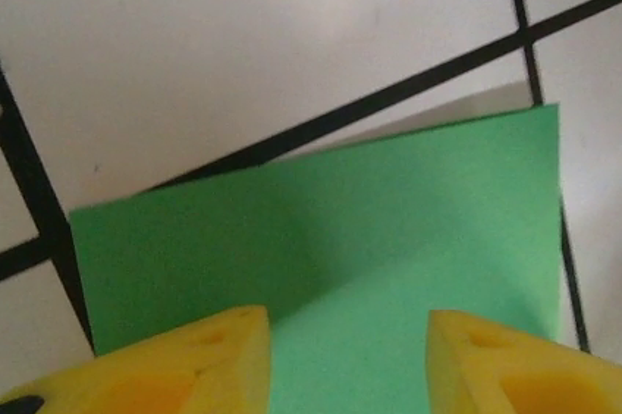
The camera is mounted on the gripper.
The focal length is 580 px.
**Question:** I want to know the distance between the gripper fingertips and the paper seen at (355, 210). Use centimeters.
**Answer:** 2 cm

